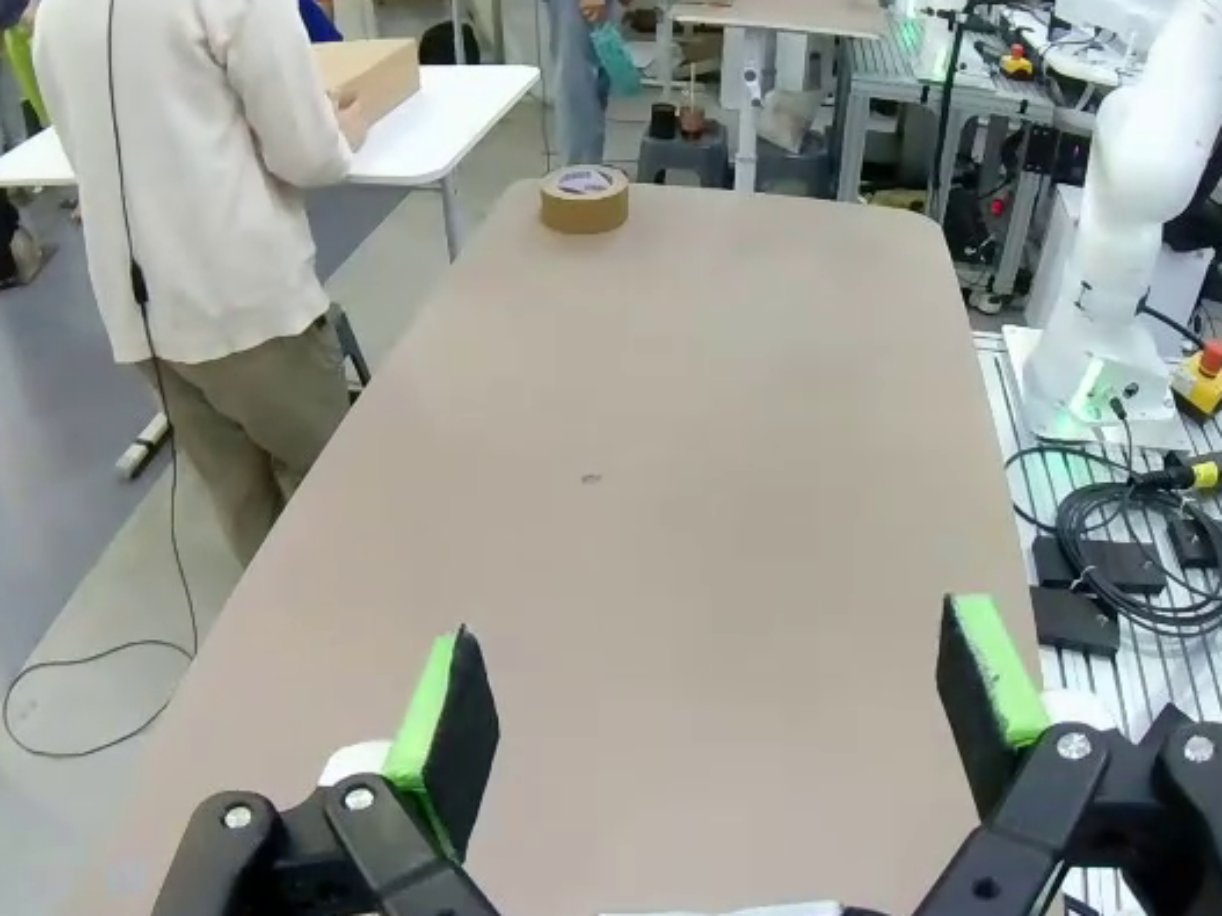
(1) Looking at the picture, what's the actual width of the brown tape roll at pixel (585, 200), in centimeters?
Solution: roughly 10.6 centimeters
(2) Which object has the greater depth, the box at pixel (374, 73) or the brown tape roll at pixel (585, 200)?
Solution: My answer is the box.
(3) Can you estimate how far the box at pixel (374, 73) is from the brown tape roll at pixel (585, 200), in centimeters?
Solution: ~63.4 centimeters
